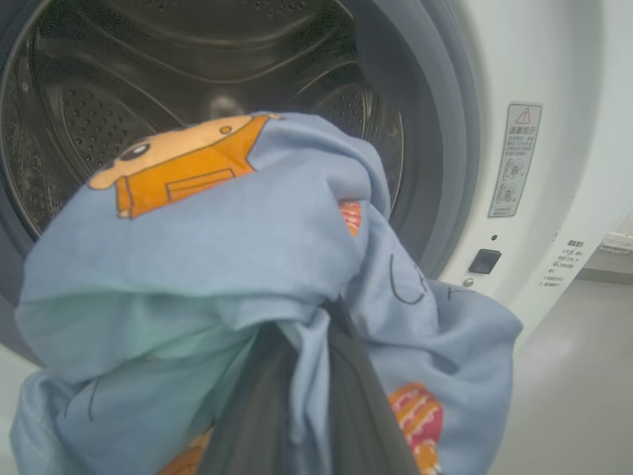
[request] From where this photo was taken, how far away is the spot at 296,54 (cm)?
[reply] 39.5
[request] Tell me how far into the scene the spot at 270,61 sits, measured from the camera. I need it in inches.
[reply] 15.7
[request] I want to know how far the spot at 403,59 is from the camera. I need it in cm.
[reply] 16.6
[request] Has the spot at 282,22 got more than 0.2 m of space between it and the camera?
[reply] yes
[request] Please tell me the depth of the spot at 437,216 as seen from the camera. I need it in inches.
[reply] 8.7
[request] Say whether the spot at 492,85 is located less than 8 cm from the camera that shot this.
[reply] no
